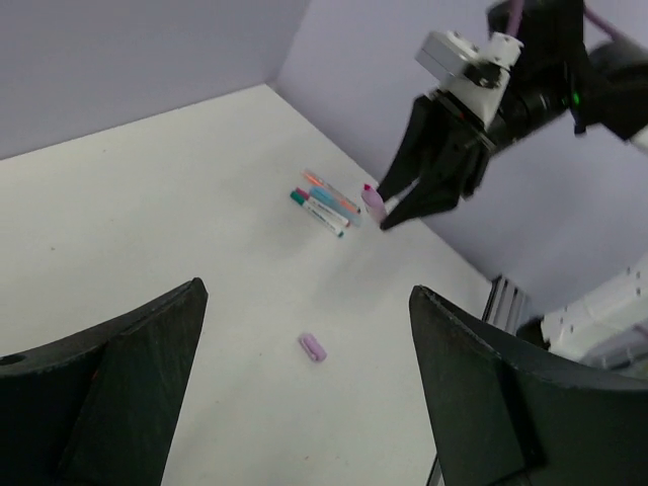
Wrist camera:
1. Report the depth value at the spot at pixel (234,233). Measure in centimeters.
The depth is 62.2 cm.
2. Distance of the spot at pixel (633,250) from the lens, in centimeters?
Looks like 75.5 cm.
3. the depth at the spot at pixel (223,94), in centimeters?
It's 81.8 cm away.
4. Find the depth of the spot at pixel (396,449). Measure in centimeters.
Close to 53.7 cm.
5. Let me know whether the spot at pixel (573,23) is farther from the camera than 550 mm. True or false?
False
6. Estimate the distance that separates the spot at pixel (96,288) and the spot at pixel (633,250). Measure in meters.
Looks like 0.916 m.
